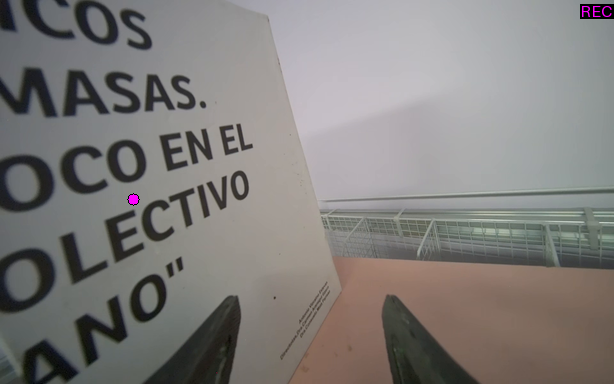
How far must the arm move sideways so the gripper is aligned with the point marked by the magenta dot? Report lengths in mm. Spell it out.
Left seventy-five millimetres.
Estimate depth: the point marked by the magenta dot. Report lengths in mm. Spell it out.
Ninety-three millimetres.
